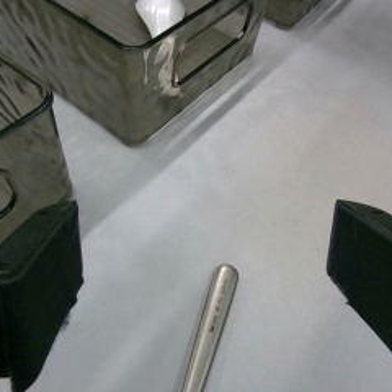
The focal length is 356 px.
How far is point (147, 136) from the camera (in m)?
0.24
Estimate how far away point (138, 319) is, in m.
0.18
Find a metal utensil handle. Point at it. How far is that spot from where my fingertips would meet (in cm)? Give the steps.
Where the fingertips would meet: pixel (208, 219), depth ~ 11.4 cm
Metal utensil handle: pixel (211, 320), depth ~ 18.0 cm
Ahead = object depth - fingertip depth = 18.0 - 11.4 = 6.6 cm
Right of the fingertips ~ 0.7 cm
Down from the fingertips ~ 5.6 cm
Distance = sqrt(ahead**2 + right**2 + down**2) = sqrt(6.6**2 + 0.7**2 + 5.6**2) = 8.7 cm
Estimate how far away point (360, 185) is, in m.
0.24
